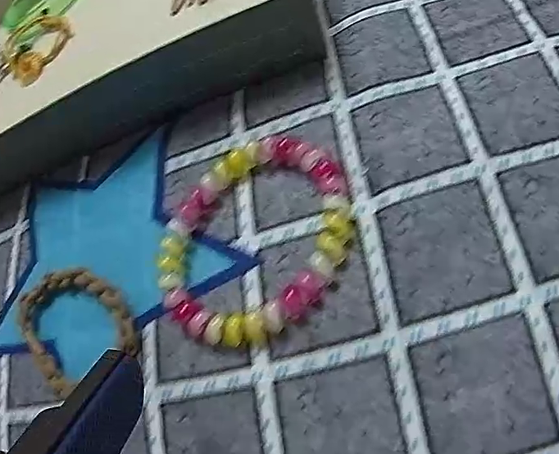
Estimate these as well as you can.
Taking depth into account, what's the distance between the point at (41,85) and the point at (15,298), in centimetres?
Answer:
Roughly 13.0 cm
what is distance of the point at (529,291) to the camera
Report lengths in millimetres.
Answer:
Roughly 124 mm
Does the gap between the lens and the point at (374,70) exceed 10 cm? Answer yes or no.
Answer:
Yes
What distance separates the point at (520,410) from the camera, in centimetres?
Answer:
Roughly 11.2 cm
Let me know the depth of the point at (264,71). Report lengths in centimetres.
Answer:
Roughly 19.1 cm
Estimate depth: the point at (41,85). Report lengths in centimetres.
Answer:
Roughly 26.2 cm
